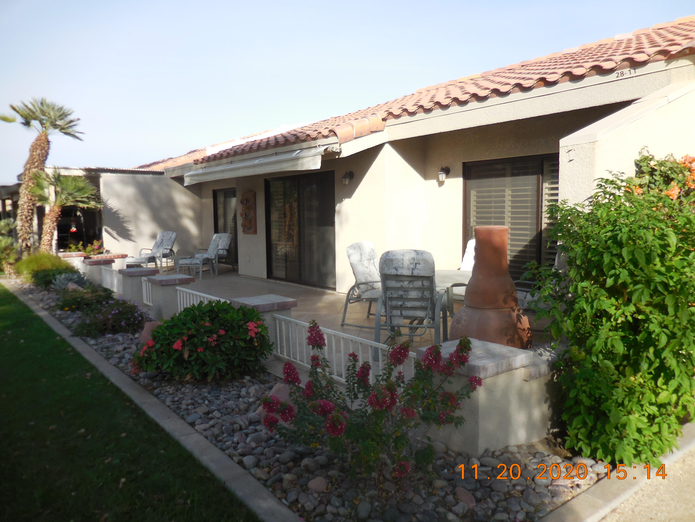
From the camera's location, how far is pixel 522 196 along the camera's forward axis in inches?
295

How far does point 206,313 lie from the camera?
4859 millimetres

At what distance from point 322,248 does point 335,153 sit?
2661 millimetres

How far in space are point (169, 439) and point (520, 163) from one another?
20.5 feet

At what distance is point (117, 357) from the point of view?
18.5ft

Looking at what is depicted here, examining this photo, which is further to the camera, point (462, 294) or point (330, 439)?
point (462, 294)

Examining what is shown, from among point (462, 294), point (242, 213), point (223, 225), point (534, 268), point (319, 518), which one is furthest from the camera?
point (223, 225)

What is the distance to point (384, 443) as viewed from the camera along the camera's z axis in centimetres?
264

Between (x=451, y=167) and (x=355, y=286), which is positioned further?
(x=451, y=167)

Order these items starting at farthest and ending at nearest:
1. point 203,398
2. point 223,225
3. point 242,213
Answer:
point 223,225
point 242,213
point 203,398

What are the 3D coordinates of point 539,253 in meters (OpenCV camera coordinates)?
(2.92, -0.11, 7.34)

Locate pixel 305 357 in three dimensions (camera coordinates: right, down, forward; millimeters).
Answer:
(-424, 981, 4918)

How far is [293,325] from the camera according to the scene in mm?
6406

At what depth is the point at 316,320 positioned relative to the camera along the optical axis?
7.13 m

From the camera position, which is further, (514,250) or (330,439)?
(514,250)

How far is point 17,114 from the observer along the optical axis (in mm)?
14000

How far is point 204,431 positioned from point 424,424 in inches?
65.9

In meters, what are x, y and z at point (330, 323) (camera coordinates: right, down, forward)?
(-0.23, 0.87, 6.74)

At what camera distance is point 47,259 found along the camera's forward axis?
12172 mm

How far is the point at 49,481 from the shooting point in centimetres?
295

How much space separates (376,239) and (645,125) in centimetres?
466

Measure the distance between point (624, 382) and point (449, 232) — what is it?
568 cm

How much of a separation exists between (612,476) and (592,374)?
0.64 meters
